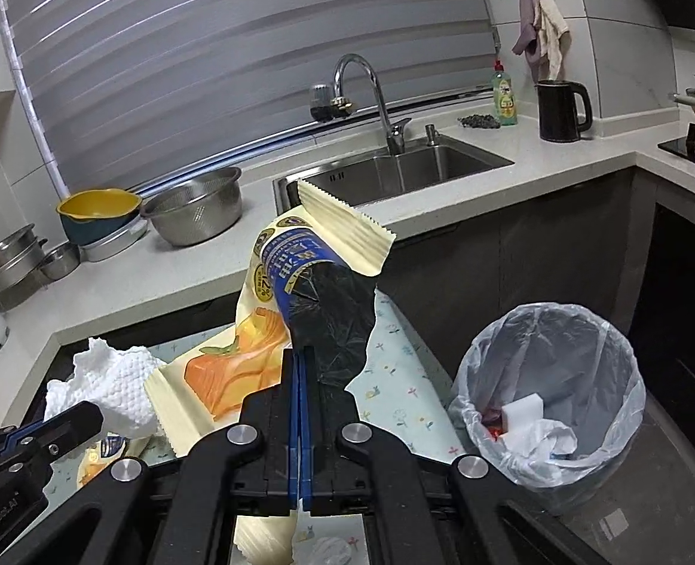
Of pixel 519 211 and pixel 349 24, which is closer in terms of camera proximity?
pixel 519 211

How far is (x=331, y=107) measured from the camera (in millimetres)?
822

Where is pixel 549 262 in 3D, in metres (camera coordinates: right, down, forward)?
(0.518, -0.045, 0.844)

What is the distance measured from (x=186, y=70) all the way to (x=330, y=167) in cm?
56.7

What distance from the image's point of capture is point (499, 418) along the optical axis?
570 millimetres

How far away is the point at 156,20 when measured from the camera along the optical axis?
83.5 cm

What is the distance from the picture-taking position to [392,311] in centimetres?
57.4

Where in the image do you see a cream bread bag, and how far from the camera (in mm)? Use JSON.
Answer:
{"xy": [297, 286], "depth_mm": 125}

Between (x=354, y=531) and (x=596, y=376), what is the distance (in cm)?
39.3

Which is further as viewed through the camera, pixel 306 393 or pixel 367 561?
pixel 367 561

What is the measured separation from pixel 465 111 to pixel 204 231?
971 millimetres

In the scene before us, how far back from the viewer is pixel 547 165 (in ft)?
2.46

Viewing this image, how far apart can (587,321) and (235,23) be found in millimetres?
1194

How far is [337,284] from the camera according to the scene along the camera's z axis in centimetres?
13.0

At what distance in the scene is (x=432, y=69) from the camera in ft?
3.71

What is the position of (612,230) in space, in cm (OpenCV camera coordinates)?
(76.6, -13.6, 85.2)

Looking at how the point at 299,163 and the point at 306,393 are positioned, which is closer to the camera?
the point at 306,393

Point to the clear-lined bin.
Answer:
(551,394)

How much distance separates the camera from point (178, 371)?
0.475ft
